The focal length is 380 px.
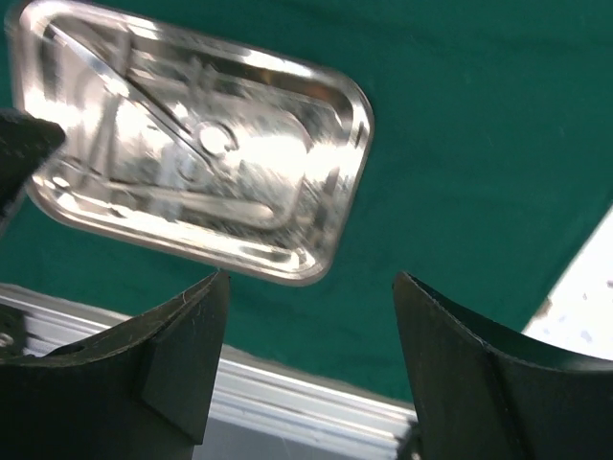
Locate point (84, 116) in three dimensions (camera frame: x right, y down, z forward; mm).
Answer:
(-167, -87, 271)

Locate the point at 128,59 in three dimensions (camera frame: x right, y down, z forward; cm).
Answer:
(-12.5, -11.8, 25.0)

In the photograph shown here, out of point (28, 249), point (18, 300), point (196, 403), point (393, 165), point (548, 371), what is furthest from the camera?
point (18, 300)

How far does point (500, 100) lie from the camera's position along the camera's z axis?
23.7 centimetres

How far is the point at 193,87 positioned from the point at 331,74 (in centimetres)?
9.4

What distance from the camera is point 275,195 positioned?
0.283 m

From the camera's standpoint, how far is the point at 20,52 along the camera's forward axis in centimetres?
25.7

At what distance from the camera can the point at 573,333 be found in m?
0.314

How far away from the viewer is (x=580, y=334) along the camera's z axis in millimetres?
313

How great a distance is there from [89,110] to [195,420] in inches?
9.88

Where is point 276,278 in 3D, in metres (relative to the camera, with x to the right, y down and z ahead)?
(-0.031, 0.035, 0.310)

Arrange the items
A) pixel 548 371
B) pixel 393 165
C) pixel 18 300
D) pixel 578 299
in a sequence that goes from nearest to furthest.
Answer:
pixel 548 371, pixel 393 165, pixel 578 299, pixel 18 300

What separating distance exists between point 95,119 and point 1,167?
0.447ft

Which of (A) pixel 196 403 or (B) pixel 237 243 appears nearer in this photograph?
(A) pixel 196 403

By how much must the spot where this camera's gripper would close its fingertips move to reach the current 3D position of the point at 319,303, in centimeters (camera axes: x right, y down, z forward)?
(0.6, 3.9, 17.1)

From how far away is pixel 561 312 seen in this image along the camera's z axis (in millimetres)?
306

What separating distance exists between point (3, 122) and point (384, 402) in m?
0.365

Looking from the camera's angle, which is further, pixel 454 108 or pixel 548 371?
pixel 454 108

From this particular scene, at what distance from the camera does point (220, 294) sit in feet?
0.445

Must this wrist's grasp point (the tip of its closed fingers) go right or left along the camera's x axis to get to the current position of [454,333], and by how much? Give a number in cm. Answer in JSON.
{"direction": "right", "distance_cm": 3.3}

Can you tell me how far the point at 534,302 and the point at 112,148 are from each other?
1.148 feet

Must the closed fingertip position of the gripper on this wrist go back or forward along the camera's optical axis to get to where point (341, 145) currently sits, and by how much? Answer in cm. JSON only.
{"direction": "forward", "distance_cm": 11.1}

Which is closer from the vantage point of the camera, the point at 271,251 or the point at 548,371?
the point at 548,371

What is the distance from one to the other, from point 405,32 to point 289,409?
0.357 m

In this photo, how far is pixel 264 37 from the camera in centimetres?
23.6

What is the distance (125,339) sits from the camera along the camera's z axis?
0.080 metres

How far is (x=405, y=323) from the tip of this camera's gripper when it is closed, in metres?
0.040
